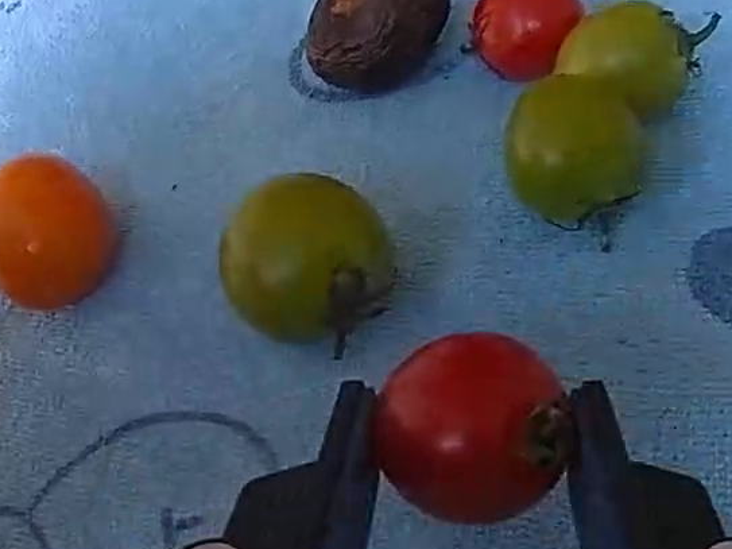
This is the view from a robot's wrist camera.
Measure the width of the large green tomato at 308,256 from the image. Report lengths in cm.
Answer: 3.5 cm.
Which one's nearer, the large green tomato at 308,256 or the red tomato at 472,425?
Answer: The red tomato.
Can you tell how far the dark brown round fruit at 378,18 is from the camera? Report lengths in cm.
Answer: 20.0 cm.
